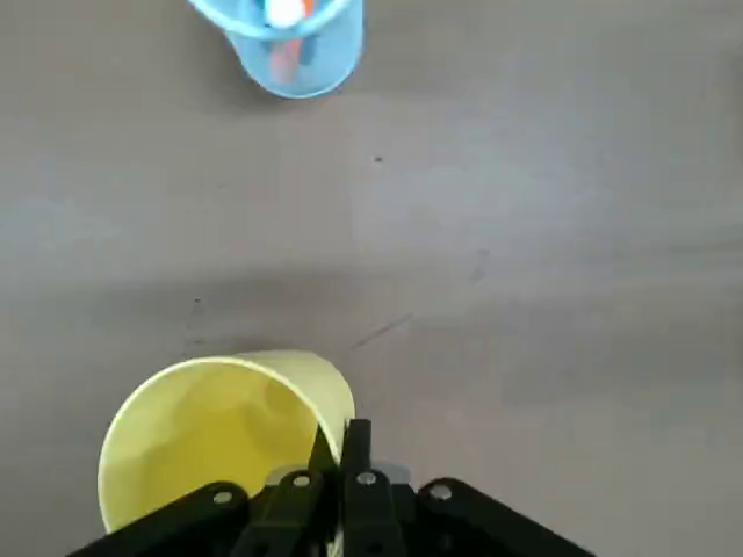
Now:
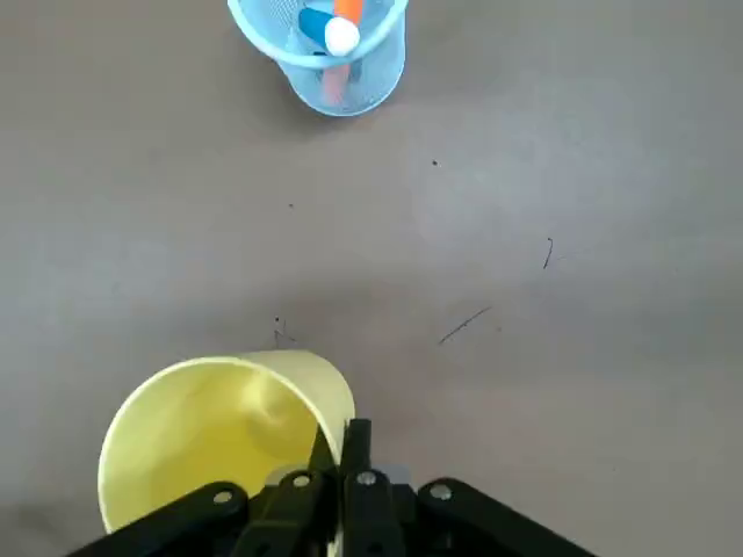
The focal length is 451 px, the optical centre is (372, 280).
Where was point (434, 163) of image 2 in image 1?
[377, 160]
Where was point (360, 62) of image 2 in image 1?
[311, 41]
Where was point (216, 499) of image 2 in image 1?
on the gripper
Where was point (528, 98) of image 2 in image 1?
[480, 105]
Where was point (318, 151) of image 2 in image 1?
[262, 131]
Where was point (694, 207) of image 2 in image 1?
[624, 232]
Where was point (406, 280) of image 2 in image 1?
[341, 275]
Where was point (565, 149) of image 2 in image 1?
[511, 161]
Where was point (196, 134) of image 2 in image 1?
[131, 95]
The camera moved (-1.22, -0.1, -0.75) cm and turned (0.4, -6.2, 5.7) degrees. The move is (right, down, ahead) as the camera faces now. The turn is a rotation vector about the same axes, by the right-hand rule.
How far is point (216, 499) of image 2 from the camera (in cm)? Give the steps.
In image 1: it moves with the camera, so can't triangulate
Estimated depth ~ 10.1 cm
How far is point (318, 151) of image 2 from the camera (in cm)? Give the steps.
In image 1: (262, 131)
Lens distortion: small
Without the rotation = (262, 131) rotated by (-0.4, 6.2, -5.7) degrees = (299, 147)
Disparity in x = 299 - 318 = -19 px
Pixels from centre = 299 - 372 = -73 px
Depth = (focal length * move right - pixels from centre * move ahead) / disparity = (451 * (-1.22) - (-73) * (-0.75)) / (-19) = (-550.22 - 54.75) / (-19) = -604.97 / (-19) = 31.8 cm
